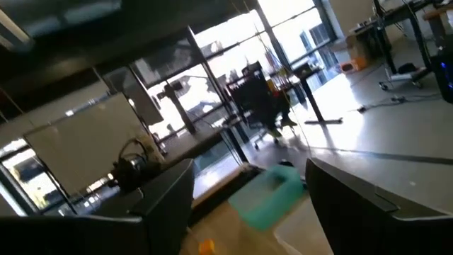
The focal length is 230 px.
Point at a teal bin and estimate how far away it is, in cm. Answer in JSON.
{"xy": [262, 205], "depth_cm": 55.8}
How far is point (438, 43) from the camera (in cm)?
230.7
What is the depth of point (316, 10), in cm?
433.3
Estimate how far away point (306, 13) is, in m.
4.25
